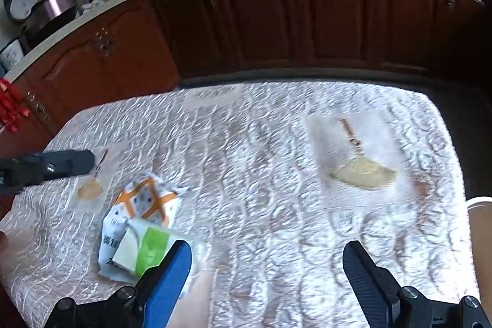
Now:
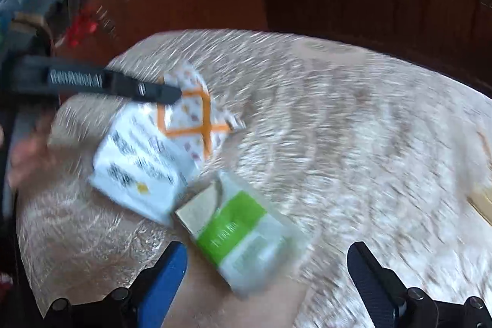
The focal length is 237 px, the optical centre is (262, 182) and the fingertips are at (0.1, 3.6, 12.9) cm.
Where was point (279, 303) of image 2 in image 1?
[198, 289]
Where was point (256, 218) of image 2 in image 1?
[165, 241]
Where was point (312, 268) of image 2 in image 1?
[213, 259]
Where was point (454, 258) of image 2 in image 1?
[324, 223]
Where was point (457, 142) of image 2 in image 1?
[316, 136]
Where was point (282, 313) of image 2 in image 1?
[201, 295]
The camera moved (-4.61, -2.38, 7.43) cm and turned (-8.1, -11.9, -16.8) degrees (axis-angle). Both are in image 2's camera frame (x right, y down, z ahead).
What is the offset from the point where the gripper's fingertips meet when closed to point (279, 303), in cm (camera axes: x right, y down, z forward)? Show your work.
In image 1: (198, 289)
Lens distortion: significant, but it mostly cancels in the depth
With the camera's turn undone = (198, 289) rotated by (8.1, 11.9, 16.8) degrees = (229, 234)
Shift in y = 234 - 303 = -69 px
Pixels from centre = 234 - 182 = 52 px
Depth = (focal length * move down - pixels from centre * move ahead) / shift = (237 * (-2.38) - 52 * 7.43) / (-69) = (-564.06 - 386.36) / (-69) = -950.42 / (-69) = 13.8 cm
Right of the camera ~ 1.1 cm
Down from the camera ~ 7.8 cm
From the fingertips = (right, down, depth) - fingertips = (1.1, 7.8, 13.8) - (0.1, 3.6, 12.9) = (1.0, 4.2, 0.9) cm
Between the fingers? no
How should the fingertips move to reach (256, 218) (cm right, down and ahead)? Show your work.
In image 1: (165, 241)
Lens distortion: too large to triangulate
Depth ~ 13.6 cm
Right of the camera = (x - centre x) * depth / focal length = (256 - 262) * 13.6 / 237 = -0.3 cm
Down from the camera = (y - centre y) * depth / focal length = (218 - 182) * 13.6 / 237 = 2.1 cm
From the fingertips = (right, down, depth) - fingertips = (-0.3, 2.1, 13.6) - (0.1, 3.6, 12.9) = (-0.4, -1.5, 0.7) cm
Between the fingers? maybe
